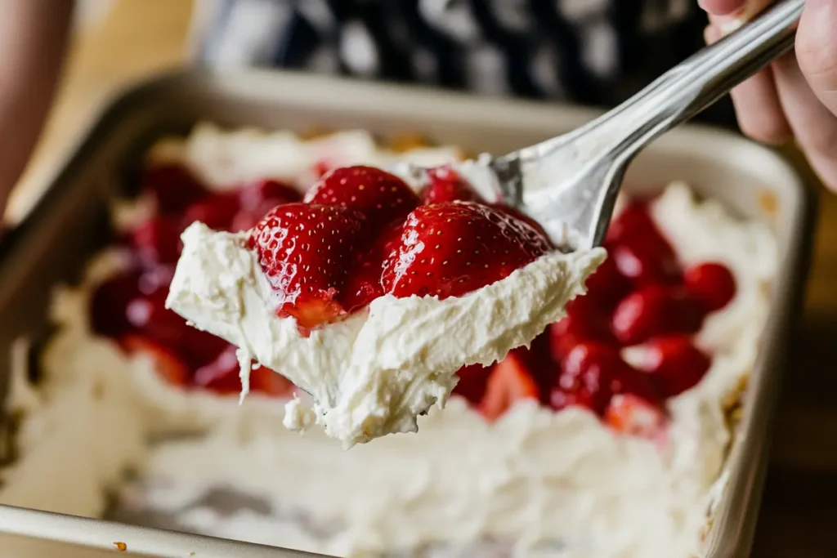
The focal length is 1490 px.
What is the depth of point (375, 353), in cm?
33.8
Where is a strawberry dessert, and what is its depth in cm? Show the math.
Location: (378, 292)
Endpoints: (170, 305), (602, 258)
Size in the image = √((602 − 170)² + (305 − 258)²) = 435 px
True size ≈ 10.0 cm
Distance = focal length × true size / size in the image = 1490 × 10.0 / 435 = 34.3 cm
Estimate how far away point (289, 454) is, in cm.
44.7
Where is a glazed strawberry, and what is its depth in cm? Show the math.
Location: (458, 250)
Endpoints: (384, 265), (538, 234)
Size in the image = √((538 − 384)² + (265 − 234)²) = 157 px
True size ≈ 3.6 cm
Distance = focal length × true size / size in the image = 1490 × 3.6 / 157 = 34.2 cm
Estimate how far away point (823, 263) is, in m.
0.51
